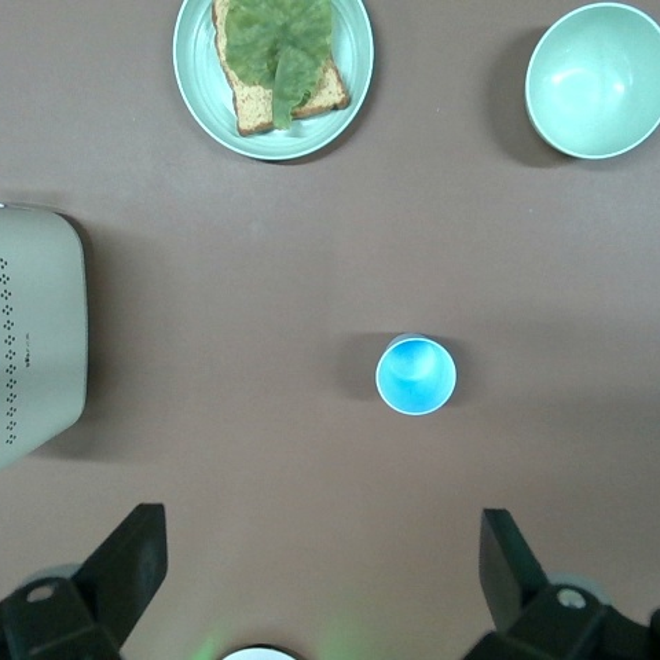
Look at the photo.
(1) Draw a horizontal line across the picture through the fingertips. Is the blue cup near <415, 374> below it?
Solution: No
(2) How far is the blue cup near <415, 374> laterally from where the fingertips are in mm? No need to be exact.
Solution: 74 mm to the right
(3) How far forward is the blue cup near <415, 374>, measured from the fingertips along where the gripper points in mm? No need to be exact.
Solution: Approximately 424 mm
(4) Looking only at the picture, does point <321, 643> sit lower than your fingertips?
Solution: Yes
